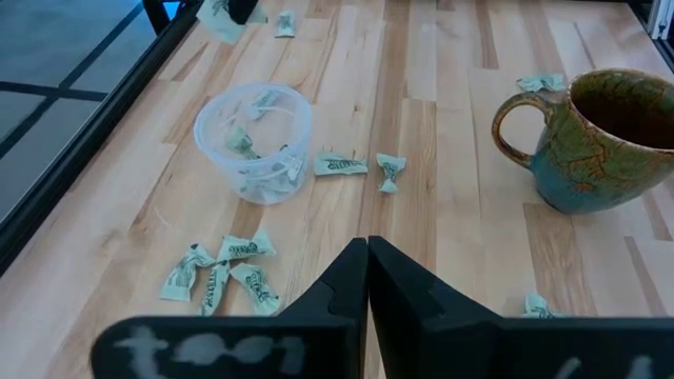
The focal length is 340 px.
1. Determine the 3D coordinates of the glazed mug in the camera frame, defined as x right, y down, z forward, and express them in cm.
(20.4, -2.7, 26.2)
2. what's the x/y/z offset of the cup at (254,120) from the fingertips in cm? camera axes: x right, y down, z forward
(-10.0, -9.6, 25.2)
